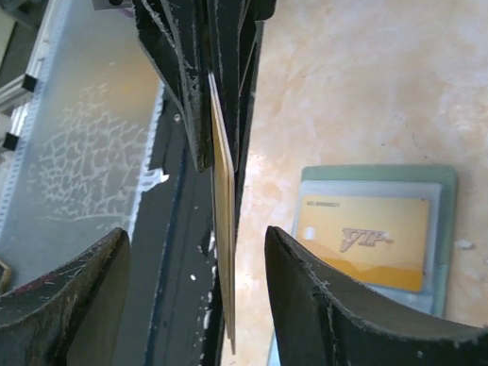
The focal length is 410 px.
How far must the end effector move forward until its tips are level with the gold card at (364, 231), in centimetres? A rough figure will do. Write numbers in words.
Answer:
Six centimetres
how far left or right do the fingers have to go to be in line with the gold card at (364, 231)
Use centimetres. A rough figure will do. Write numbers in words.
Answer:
Ten centimetres to the right
